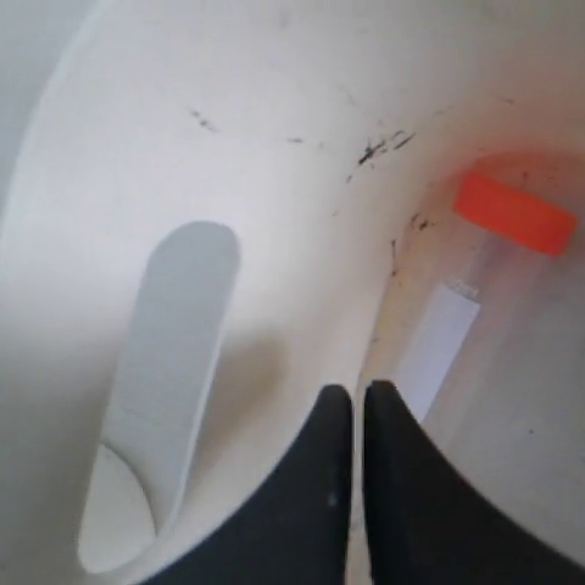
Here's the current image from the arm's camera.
how much sideways and how much vertical for the gripper to target the orange-capped tube @ (513, 212)
Round it.
Just 2 inches to the right and 1 inch up.

I'd like the distance from the camera to the orange-capped tube @ (513, 212). Round it.
Its depth is about 7 inches.

